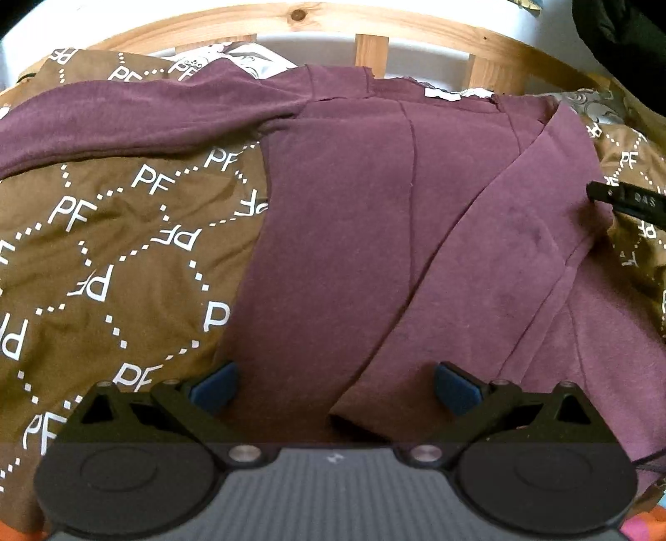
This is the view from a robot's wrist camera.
i need the depth for the spot at column 481, row 413
Roughly is fine. Reply in plain English.
=> By my estimate, the spot at column 481, row 413 is 3 inches from the camera.
Distance of the spot at column 227, row 77 from camera < 20 inches? Yes or no?
=> Yes
Out of the spot at column 211, row 210 and the spot at column 487, row 148, which one is the farther away? Reply in plain English.
=> Comparing the spot at column 487, row 148 and the spot at column 211, row 210, the more distant object is the spot at column 487, row 148.
